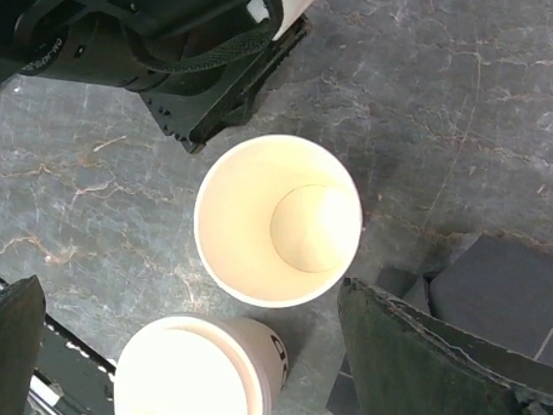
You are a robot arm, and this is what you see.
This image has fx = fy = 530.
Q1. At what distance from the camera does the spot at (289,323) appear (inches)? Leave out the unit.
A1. 14.9

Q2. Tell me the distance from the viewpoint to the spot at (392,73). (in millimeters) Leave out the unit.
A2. 374

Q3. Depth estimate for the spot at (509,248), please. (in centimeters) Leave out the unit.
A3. 31.4

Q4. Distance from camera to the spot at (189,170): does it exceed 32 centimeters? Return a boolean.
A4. true

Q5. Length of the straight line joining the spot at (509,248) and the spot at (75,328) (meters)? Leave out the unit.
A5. 0.330

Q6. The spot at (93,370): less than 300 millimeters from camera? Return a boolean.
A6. false

